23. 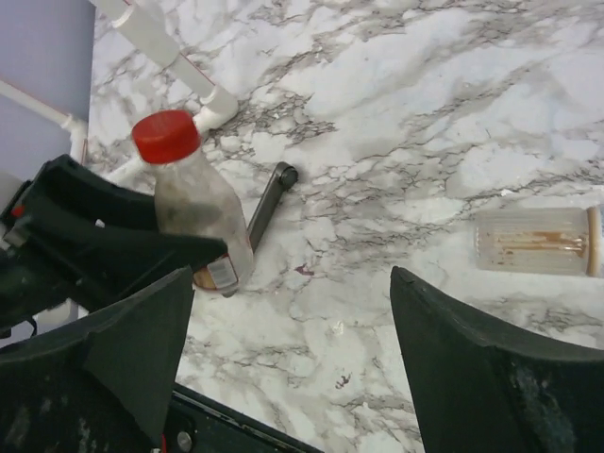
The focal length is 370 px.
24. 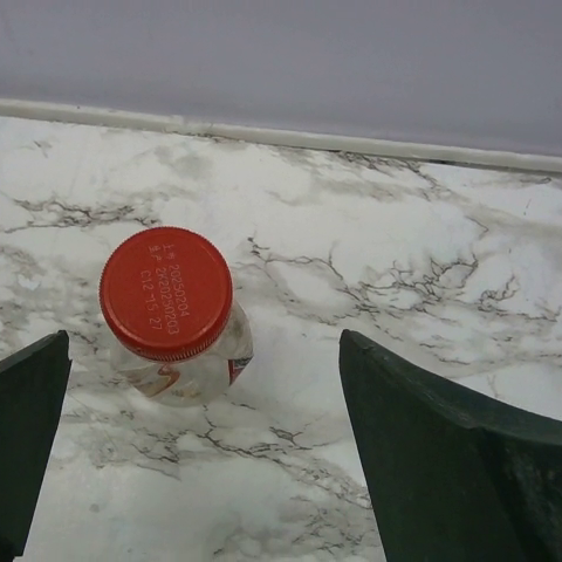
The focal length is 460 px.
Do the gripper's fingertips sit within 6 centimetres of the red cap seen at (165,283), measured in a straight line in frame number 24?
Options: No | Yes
Yes

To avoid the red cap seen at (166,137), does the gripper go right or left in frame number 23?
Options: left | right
right

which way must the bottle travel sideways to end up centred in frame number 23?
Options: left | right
right

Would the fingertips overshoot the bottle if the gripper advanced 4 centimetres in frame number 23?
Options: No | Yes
No

